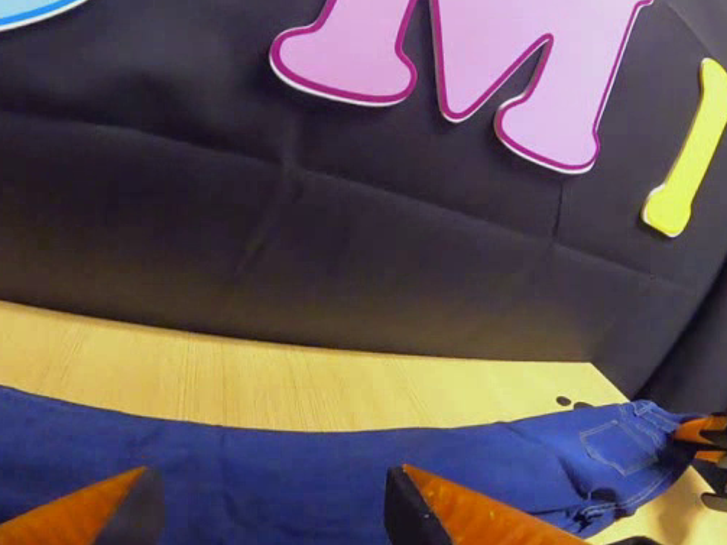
[INFO] the jeans seen at x=252, y=479 range from camera: 0.335 m
[INFO] point x=87, y=529 distance from lens: 0.086 m
[INFO] point x=654, y=370 vs point x=116, y=389 farther: point x=654, y=370
